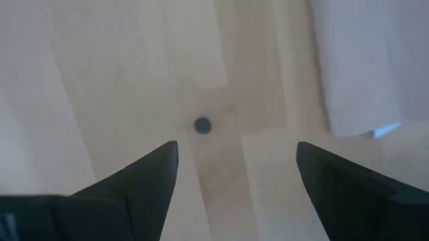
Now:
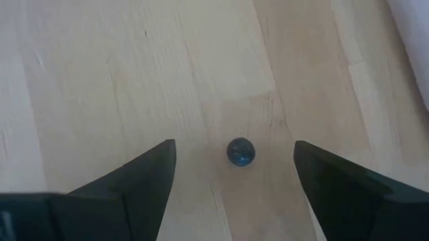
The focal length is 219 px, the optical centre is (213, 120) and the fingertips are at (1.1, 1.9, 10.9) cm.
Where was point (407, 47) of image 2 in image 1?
[319, 49]
